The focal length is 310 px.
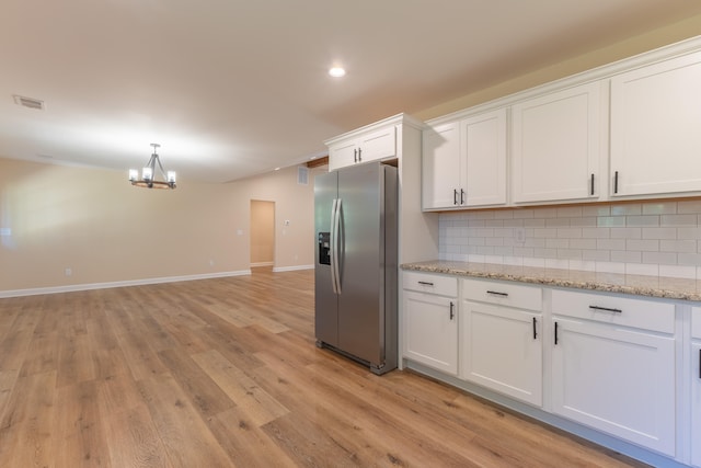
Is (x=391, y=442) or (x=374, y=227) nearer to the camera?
(x=391, y=442)

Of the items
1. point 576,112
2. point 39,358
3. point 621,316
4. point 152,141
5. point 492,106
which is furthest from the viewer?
point 152,141

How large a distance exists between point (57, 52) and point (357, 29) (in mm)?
2082

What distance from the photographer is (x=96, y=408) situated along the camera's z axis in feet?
6.89

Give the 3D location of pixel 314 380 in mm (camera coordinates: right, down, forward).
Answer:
(-289, 1191, 2477)

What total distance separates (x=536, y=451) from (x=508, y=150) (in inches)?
75.6

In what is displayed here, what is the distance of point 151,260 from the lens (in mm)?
6898

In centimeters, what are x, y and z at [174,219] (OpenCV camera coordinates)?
(-413, -33, 716)

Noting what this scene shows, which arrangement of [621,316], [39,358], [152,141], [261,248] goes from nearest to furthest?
[621,316] → [39,358] → [152,141] → [261,248]

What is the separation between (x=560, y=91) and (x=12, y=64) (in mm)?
3913

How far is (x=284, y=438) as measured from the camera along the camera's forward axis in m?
1.79

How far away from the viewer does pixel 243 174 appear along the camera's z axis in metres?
6.89

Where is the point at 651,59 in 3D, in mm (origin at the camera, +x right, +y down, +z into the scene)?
(1689, -979, 1715)

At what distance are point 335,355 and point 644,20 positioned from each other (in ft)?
10.9

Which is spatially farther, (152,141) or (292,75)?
(152,141)

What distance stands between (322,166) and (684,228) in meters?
8.43

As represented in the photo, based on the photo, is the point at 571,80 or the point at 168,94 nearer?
the point at 571,80

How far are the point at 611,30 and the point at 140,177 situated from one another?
744cm

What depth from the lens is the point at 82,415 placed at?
201cm

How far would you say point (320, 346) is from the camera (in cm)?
317

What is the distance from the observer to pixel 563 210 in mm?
2270

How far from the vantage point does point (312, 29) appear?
1.88 metres

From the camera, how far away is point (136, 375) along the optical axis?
2.57 m
